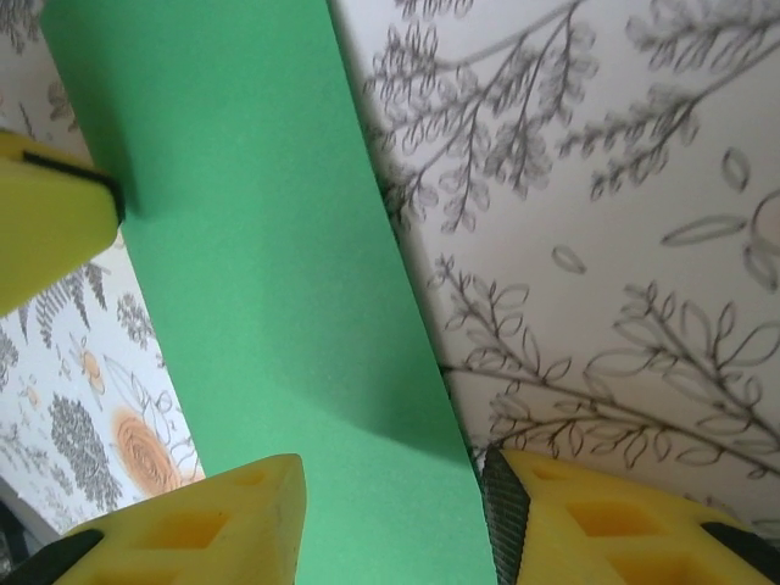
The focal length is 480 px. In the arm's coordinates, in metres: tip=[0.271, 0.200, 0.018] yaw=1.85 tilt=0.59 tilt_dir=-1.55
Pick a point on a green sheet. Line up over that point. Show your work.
Green sheet: pixel (212, 104)
Going straight down, the gripper lands at: (423, 449)
Offset right in the picture: about -0.053 m
Offset up in the picture: about 0.071 m
Picture right, in the arm's axes = (cos(yaw), sin(yaw)) = (cos(1.85), sin(1.85)) = (-0.276, 0.961)
Picture up, in the arm's axes = (-sin(yaw), cos(yaw)) = (-0.961, -0.276)
Move = offset right * picture right + offset up * picture up = -0.053 * (-0.276, 0.961) + 0.071 * (-0.961, -0.276) = (-0.054, -0.071) m
Goal = tip + move = (0.271, 0.200) + (-0.054, -0.071) = (0.217, 0.129) m
Distance to move = sqrt((-0.054)^2 + (-0.071)^2) = 0.089 m
Lined up before the move (within 0.02 m)? 0.089 >= 0.02, so no
